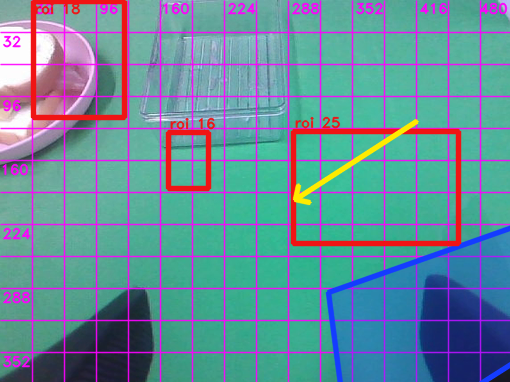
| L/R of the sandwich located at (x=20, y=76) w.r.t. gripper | left |
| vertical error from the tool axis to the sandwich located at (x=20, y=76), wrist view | up by 2.8 cm |
